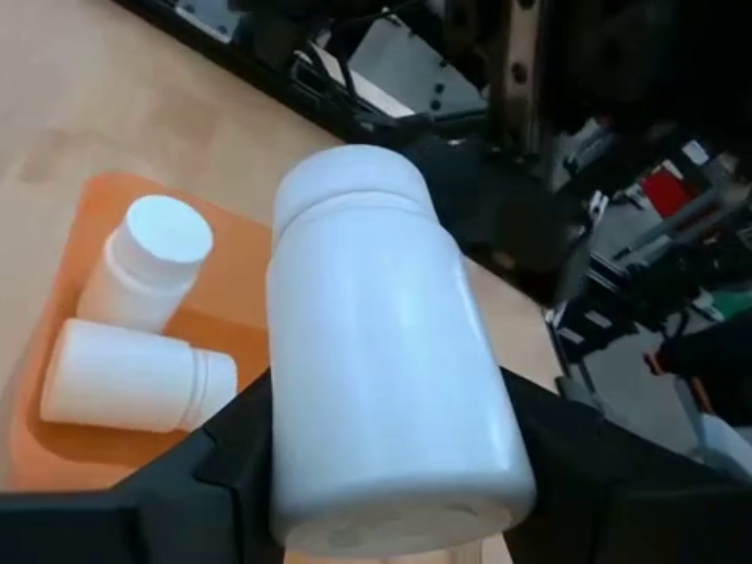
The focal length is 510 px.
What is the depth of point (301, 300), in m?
0.08
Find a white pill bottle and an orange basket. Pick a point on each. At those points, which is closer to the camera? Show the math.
White pill bottle: at (401, 475), depth ≈ 6.4 cm
Orange basket: at (68, 456), depth ≈ 20.1 cm
Compare the depths: 6.4 < 20.1
Closer to the camera: white pill bottle
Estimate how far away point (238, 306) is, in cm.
28.8
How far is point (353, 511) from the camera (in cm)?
6.6
